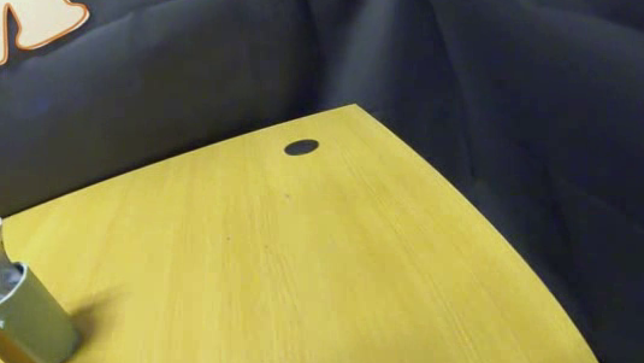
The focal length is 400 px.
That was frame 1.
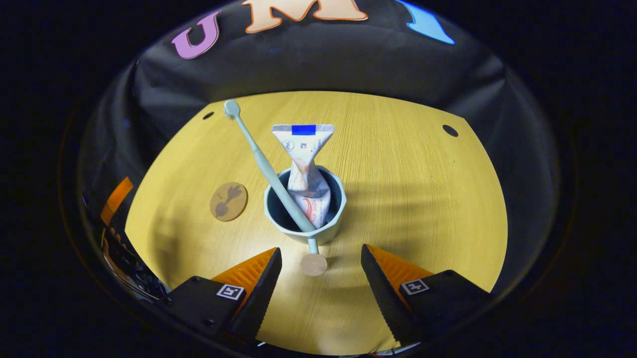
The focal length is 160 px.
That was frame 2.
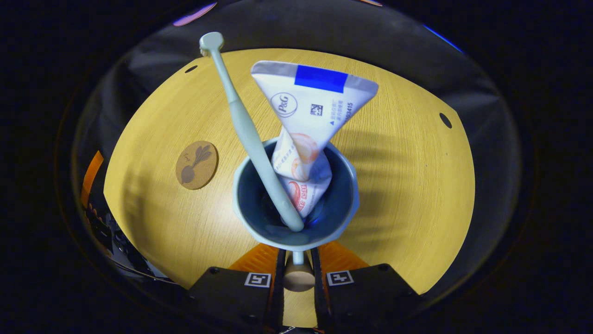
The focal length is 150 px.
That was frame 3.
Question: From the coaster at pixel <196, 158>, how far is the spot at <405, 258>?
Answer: About 36.9 cm, straight-line.

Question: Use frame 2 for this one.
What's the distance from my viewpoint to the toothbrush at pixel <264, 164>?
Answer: It's about 13.6 cm away.

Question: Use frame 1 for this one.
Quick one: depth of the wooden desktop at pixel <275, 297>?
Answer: The depth is 32.1 cm.

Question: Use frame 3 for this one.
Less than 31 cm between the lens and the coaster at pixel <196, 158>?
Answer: Yes

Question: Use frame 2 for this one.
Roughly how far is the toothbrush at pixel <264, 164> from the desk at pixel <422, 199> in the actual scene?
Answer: Best guess: 24.6 cm.

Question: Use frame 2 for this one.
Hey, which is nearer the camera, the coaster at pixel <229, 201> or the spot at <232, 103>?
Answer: The spot at <232, 103> is in front.

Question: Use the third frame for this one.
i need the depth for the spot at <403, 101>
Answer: Estimated at 24.0 cm.

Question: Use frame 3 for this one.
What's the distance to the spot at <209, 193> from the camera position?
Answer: Depth: 17.7 cm.

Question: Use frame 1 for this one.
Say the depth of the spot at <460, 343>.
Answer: It's roughly 25.1 cm from the lens.

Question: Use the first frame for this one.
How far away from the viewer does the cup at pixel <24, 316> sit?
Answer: I'd estimate 24.0 cm.

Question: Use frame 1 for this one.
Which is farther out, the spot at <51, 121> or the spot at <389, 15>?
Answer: The spot at <389, 15>.

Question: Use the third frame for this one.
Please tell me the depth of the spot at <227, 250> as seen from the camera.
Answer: Its depth is about 15.4 cm.

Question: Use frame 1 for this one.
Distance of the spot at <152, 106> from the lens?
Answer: Roughly 68.3 cm from the viewpoint.

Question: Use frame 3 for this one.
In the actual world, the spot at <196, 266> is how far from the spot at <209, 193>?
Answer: I'd say 13.7 cm.

